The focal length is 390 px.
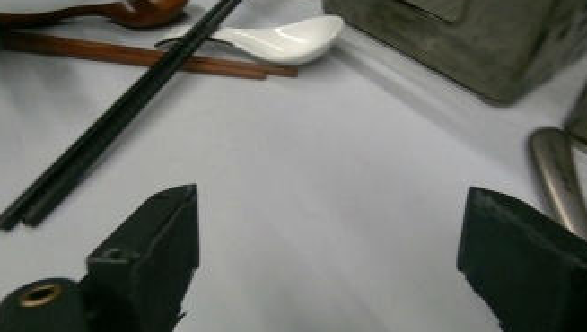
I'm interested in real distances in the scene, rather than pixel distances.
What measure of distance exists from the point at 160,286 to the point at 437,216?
120 mm

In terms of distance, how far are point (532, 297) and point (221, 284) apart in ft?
0.354

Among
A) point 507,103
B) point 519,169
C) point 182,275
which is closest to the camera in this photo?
point 182,275

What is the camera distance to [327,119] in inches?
7.99

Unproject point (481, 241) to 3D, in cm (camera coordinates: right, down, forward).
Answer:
(4.4, 1.7, 9.0)

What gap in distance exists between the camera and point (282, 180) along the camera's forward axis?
180mm

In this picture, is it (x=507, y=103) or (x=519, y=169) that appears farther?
(x=507, y=103)

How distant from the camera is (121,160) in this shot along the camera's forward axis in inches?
7.89

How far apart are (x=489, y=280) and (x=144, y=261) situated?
74mm

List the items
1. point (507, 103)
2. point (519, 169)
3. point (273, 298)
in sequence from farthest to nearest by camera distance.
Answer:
1. point (507, 103)
2. point (519, 169)
3. point (273, 298)

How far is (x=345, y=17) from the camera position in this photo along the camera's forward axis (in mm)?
255

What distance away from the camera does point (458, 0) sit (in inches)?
7.25

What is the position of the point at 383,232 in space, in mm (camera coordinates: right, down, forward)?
(36, 27, 156)

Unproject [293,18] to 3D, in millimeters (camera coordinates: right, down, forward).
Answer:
(0, -102, 273)

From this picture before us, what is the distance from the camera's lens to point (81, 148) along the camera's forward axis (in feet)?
0.647

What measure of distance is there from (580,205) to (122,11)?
0.299 meters

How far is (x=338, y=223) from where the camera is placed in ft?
0.531

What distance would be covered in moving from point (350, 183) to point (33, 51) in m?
0.260

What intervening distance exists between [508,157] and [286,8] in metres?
0.186

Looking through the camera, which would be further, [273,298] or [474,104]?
[474,104]

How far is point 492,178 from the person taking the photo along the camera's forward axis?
0.549 ft

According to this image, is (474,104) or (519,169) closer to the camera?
(519,169)

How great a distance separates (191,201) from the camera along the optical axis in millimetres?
88
